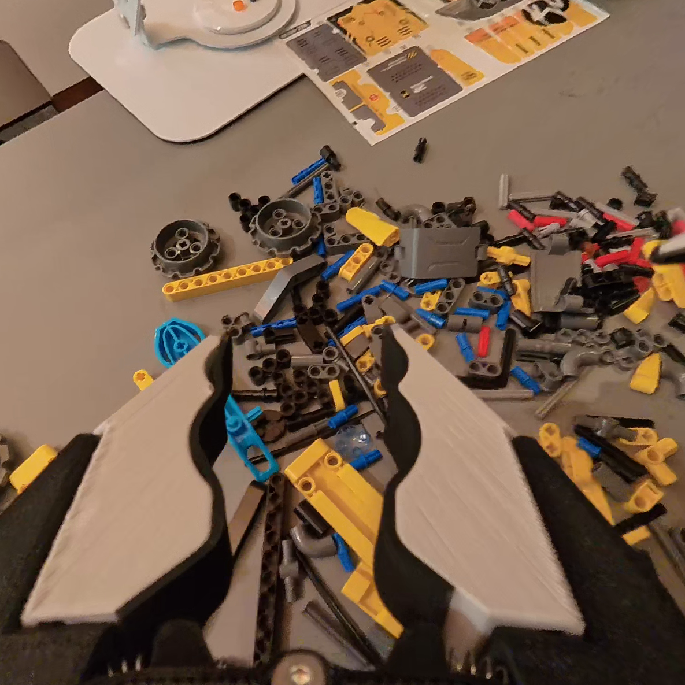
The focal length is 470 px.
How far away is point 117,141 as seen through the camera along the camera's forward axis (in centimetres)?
31.3

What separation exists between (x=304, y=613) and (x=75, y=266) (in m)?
0.227

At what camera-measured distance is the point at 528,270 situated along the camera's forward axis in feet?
0.842

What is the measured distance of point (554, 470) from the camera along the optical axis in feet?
0.286

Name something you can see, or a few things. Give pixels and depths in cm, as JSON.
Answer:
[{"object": "sticker sheet", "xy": [442, 41], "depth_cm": 34.4}, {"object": "long black beam", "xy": [271, 551], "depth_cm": 18.6}, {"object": "grey table", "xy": [22, 299], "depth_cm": 25.5}, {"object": "yellow panel", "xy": [340, 491], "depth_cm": 20.0}]

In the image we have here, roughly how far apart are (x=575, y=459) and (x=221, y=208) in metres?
0.231

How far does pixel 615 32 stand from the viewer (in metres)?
0.345

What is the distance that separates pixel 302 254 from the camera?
0.842 feet

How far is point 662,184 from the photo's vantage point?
11.13 inches

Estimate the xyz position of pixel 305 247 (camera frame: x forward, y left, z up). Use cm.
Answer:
(25.4, 2.2, 4.9)

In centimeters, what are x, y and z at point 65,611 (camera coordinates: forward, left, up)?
(5.6, 3.7, -3.6)

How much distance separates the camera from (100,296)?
0.839 ft

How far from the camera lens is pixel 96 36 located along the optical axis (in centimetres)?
36.0
